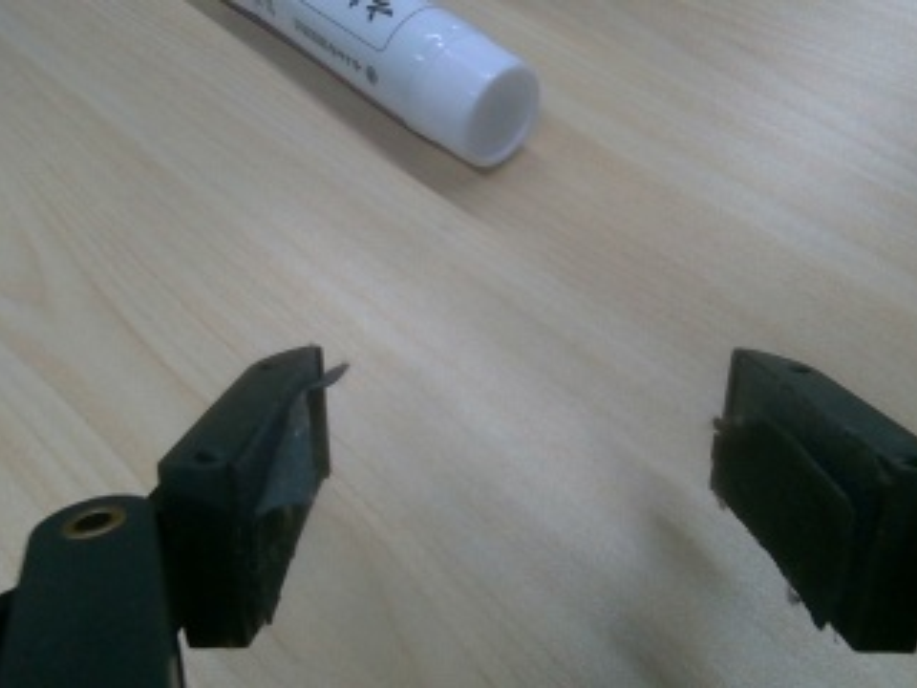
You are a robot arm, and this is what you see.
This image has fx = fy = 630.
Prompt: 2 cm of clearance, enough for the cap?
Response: no

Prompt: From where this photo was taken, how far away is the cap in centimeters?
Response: approximately 14.9 cm

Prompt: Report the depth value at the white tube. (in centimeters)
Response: approximately 15.4 cm

